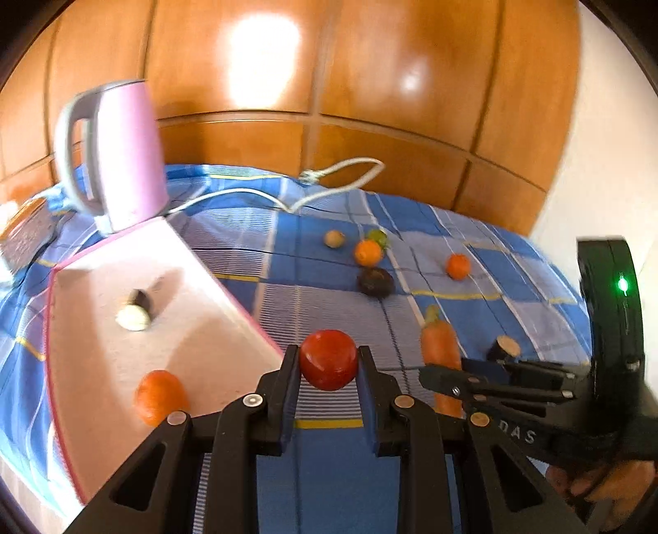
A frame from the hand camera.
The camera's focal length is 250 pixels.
Q1. From this photo, how wide is the red tomato at pixel column 327, row 355, in centimetres?
A1. ~2.6cm

Q2. Work out how far the pink-edged box at pixel column 202, row 336 is from the camera's viewpoint. Measure in centimetres.
A2. ~19.7cm

Q3. What's farther from the viewpoint: the tangerine at pixel column 161, row 394 or the carrot at pixel column 439, row 347?
A3. the carrot

